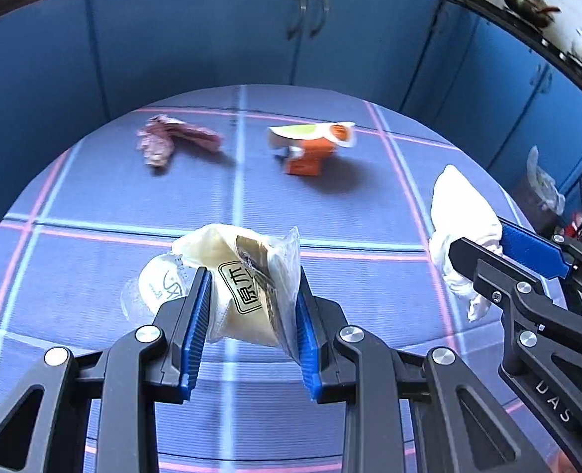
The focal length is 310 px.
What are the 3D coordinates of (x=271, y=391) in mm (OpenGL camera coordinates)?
(-9, -92, -166)

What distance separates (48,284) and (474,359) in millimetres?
322

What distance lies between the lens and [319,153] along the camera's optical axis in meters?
0.25

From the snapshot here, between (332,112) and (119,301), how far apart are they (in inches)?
11.64

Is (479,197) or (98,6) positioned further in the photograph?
(98,6)

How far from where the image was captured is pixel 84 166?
0.22 meters

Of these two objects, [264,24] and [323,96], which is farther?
[264,24]

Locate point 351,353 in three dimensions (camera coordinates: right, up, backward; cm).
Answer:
(1.7, -3.1, -7.6)

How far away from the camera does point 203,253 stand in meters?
0.11

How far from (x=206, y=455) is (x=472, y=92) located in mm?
1588

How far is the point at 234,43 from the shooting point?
407 millimetres

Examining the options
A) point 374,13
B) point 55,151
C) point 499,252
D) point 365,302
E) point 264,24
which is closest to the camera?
point 499,252

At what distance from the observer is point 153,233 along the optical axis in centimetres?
20.7

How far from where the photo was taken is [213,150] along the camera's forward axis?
0.862 feet

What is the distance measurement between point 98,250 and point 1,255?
92 millimetres

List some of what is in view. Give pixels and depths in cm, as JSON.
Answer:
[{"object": "crumpled cream snack wrapper", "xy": [246, 279], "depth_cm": 10.9}, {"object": "tissue", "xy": [462, 219], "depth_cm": 14.1}, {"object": "round table", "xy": [102, 284], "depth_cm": 17.6}]

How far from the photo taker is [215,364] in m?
0.17

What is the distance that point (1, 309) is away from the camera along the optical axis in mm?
140
